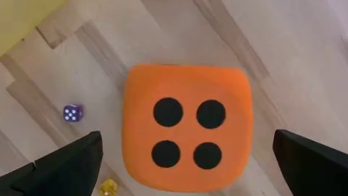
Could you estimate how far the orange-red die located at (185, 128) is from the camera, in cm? About 13.8 cm.
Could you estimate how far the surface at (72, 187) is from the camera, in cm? About 7.8 cm.
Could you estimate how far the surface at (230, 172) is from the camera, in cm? About 14.4 cm.
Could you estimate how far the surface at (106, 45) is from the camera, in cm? About 20.9 cm.
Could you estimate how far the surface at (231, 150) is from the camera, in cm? About 14.1 cm.
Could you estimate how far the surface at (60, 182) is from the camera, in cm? About 7.2 cm.
